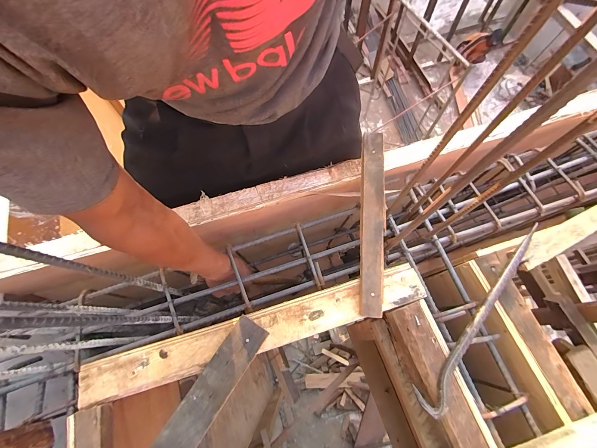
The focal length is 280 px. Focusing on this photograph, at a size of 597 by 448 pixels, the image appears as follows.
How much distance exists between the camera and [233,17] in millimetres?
222

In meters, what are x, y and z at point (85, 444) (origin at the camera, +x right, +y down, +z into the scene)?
(-0.314, 0.324, 0.409)

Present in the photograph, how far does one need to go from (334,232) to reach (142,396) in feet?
2.051

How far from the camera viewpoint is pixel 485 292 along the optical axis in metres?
0.495

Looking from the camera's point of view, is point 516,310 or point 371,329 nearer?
point 516,310

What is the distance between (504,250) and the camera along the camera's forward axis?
0.517 metres

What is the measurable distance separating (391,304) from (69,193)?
47.4 centimetres

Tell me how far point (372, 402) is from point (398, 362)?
1337mm

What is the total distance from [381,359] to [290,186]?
0.640 m

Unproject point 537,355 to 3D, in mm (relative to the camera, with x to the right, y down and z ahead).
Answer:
(394, 216, 456)

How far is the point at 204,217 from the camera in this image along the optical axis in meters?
0.546

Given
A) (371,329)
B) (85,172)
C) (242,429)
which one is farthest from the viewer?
(242,429)

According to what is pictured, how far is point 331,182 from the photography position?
570 millimetres

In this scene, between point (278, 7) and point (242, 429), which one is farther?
point (242, 429)

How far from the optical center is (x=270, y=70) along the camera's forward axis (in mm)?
292

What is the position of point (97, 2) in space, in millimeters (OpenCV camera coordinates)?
(-109, -120, 151)

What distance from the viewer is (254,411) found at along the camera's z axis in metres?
2.050

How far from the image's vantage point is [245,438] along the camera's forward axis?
1708mm

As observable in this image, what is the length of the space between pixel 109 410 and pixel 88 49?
518 mm

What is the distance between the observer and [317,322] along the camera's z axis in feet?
1.584

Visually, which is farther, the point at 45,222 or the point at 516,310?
the point at 45,222

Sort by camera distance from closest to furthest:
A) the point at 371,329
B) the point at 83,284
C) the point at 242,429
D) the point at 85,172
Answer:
1. the point at 85,172
2. the point at 371,329
3. the point at 83,284
4. the point at 242,429

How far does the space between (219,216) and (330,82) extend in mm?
316
